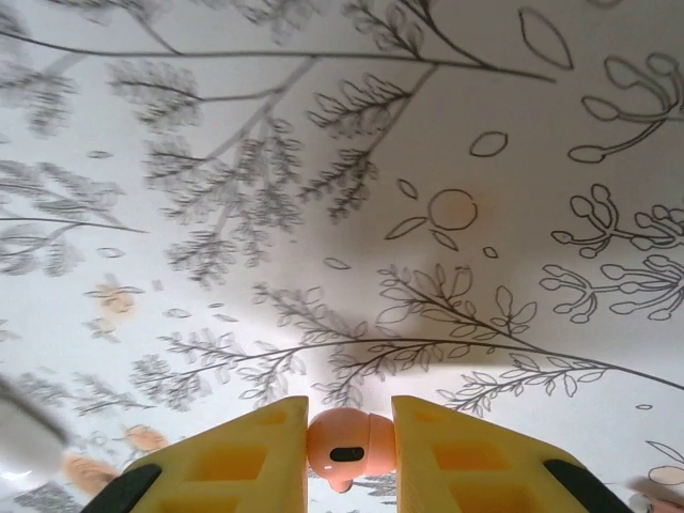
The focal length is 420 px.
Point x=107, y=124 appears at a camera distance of 8.8 centimeters.
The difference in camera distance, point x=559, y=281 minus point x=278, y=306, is -2.2 centimeters.
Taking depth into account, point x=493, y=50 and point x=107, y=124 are 7.8 centimeters apart.
